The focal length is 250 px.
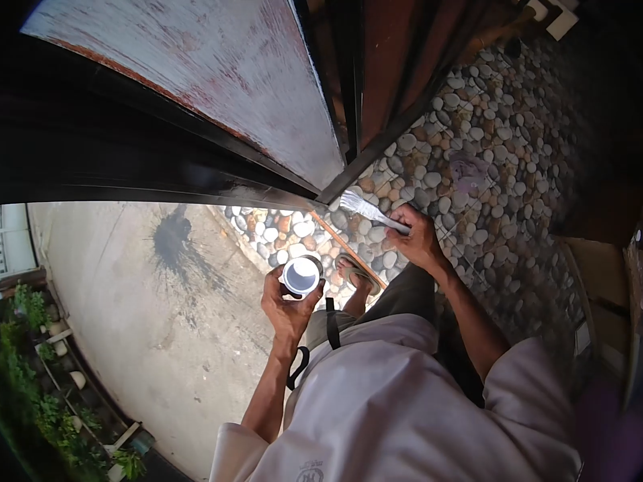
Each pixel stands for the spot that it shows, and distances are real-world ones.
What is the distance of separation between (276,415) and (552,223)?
166.2 cm

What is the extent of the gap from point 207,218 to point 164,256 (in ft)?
1.60

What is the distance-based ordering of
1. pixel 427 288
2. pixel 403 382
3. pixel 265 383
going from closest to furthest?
1. pixel 403 382
2. pixel 265 383
3. pixel 427 288

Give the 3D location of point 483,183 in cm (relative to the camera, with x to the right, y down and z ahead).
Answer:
(84.4, -30.8, 107.2)

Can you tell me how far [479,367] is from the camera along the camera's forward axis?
321 millimetres

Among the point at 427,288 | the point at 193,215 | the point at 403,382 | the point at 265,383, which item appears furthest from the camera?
the point at 193,215

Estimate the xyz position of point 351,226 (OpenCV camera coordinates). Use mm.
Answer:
(150, -72, 1221)

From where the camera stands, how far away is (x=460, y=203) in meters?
1.11

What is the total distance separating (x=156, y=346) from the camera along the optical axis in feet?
5.39

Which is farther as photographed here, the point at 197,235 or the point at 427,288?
the point at 197,235

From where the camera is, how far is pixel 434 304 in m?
0.53

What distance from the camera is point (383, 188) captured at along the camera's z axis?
1.18 m

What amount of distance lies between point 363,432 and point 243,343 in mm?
1489

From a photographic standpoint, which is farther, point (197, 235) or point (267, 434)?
point (197, 235)

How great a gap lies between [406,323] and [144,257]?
194.8 cm

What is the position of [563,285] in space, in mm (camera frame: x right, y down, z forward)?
(1600, 288, 1019)

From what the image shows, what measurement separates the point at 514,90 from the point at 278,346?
5.816ft

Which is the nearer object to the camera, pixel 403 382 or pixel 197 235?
pixel 403 382

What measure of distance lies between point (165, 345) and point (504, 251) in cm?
249.9

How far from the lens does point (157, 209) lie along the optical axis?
5.012ft

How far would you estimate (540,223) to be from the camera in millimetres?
1018

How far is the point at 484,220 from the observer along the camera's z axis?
108.5cm

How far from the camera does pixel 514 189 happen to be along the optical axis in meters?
1.03
